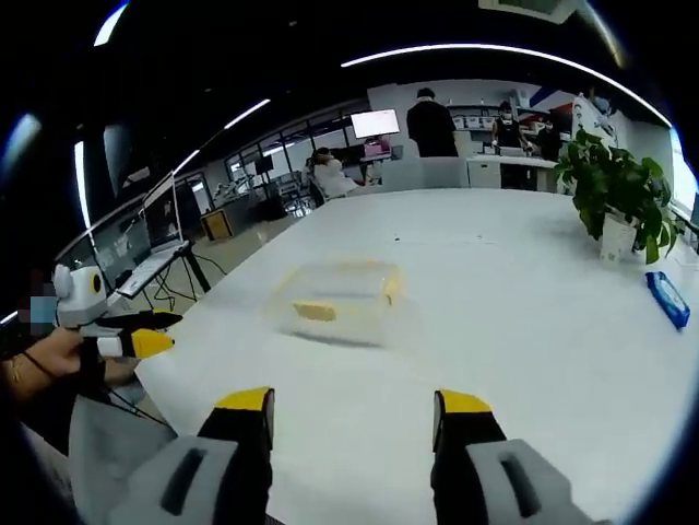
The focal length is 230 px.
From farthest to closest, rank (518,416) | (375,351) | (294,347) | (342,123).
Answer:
(342,123) → (294,347) → (375,351) → (518,416)

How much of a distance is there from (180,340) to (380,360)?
45.1 cm

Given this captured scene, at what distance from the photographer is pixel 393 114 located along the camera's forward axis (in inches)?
94.65

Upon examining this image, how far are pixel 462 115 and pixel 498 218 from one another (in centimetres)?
444.8

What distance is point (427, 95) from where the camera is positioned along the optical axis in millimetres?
1573

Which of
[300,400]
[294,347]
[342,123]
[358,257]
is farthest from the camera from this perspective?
[342,123]

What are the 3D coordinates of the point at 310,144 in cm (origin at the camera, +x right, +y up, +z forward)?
(-92.3, 305.0, 457.3)

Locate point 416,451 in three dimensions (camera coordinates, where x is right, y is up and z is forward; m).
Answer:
(0.063, -0.166, 0.169)

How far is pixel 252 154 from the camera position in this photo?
190.08 inches

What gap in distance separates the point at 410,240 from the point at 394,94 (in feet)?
15.55

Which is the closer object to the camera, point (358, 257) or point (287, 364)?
point (287, 364)

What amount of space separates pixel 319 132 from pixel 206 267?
3.72 meters

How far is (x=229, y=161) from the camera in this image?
493.4cm

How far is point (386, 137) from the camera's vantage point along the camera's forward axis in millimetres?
2678

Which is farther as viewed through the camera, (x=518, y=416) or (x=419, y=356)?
(x=419, y=356)

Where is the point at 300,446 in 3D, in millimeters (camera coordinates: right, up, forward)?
(-54, -182, 196)

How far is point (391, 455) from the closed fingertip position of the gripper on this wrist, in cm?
12.6

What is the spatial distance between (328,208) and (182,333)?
77.9cm

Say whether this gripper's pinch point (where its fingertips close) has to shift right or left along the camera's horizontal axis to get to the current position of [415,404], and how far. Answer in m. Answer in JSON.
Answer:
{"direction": "right", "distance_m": 0.058}

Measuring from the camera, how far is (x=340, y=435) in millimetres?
202

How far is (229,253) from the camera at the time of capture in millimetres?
3143

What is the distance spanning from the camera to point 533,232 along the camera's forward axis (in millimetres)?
433

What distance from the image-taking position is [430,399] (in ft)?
0.70

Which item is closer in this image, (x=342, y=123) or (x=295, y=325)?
(x=295, y=325)

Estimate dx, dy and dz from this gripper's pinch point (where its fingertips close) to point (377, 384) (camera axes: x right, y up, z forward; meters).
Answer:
(0.019, -0.069, 0.121)

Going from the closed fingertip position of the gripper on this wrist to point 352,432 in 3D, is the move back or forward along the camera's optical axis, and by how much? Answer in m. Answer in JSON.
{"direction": "forward", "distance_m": 0.075}

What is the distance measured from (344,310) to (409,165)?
3.196 ft
